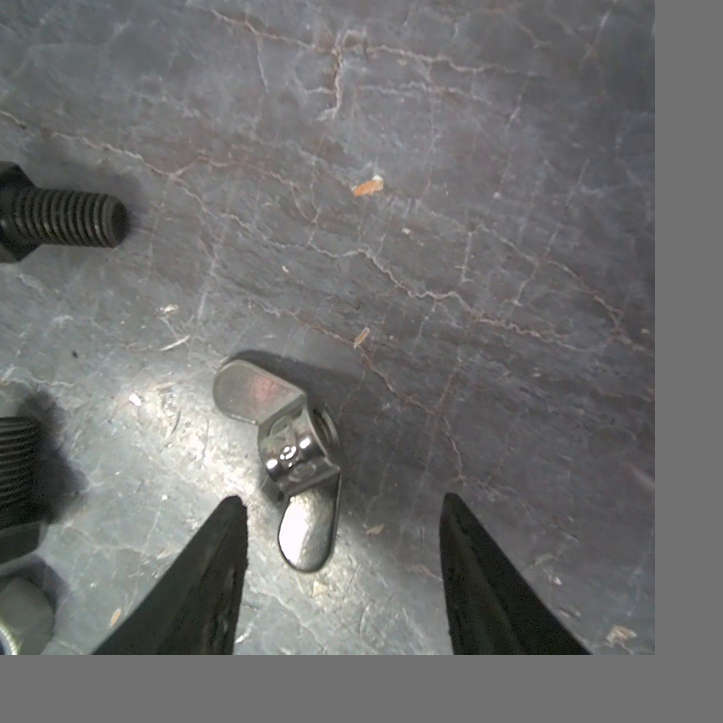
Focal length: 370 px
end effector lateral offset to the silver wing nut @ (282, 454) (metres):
0.015 left
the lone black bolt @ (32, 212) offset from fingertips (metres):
0.077 left, 0.068 up, 0.032 forward
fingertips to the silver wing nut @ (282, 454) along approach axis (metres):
0.010
